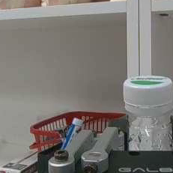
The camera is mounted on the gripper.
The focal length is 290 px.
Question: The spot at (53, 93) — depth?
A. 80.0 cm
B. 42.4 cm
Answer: A. 80.0 cm

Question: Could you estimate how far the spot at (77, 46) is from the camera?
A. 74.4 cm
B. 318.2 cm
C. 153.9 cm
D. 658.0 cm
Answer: A. 74.4 cm

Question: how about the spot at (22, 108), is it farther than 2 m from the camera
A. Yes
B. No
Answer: B. No

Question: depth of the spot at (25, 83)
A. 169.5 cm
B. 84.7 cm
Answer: B. 84.7 cm

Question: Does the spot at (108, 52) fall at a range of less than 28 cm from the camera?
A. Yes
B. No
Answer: B. No

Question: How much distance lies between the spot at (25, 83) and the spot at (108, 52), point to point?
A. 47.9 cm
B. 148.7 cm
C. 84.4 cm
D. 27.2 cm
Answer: D. 27.2 cm

